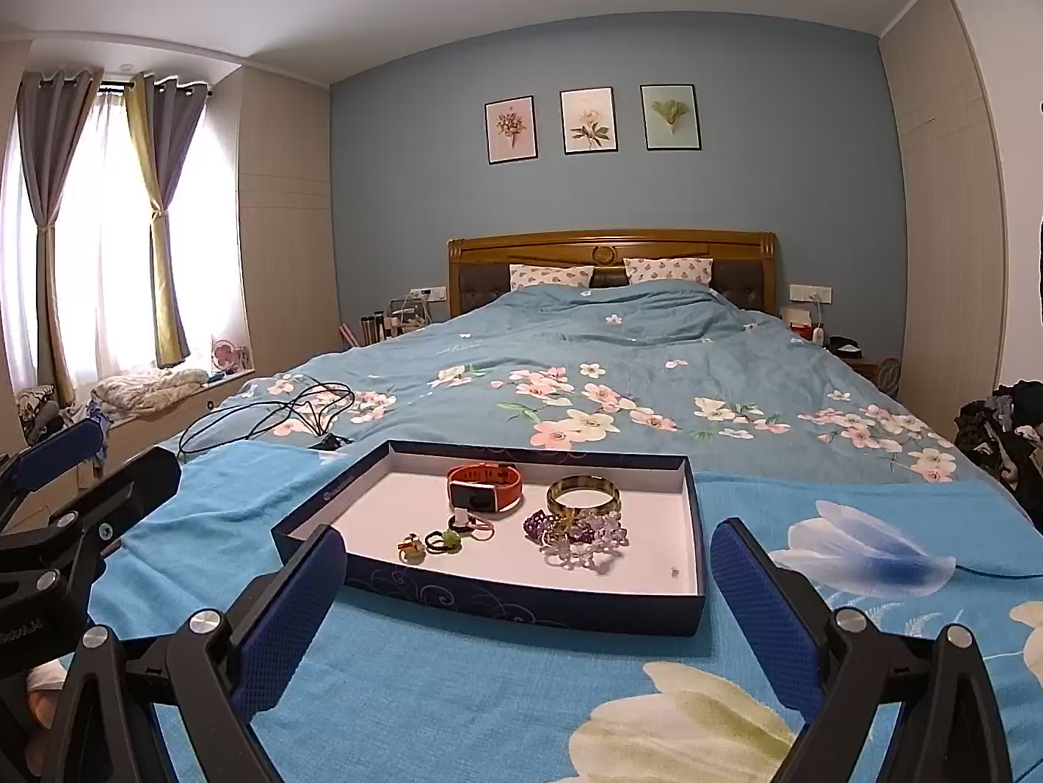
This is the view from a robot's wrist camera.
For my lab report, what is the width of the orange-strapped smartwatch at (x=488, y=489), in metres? 0.063 m
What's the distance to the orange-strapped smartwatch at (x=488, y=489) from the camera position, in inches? Close to 14.3 in.
